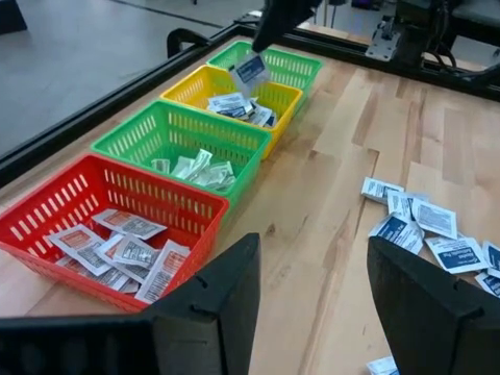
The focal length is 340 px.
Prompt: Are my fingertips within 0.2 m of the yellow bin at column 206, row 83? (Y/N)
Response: N

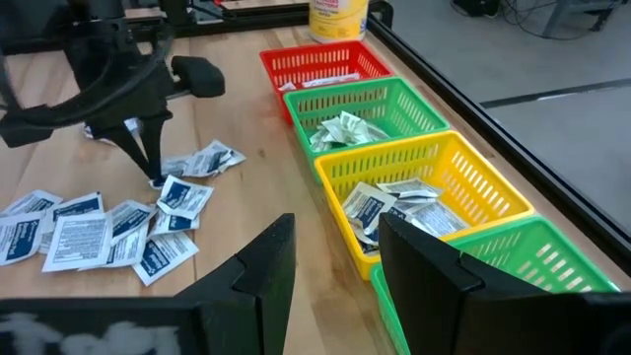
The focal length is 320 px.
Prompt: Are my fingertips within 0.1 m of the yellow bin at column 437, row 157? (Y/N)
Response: N

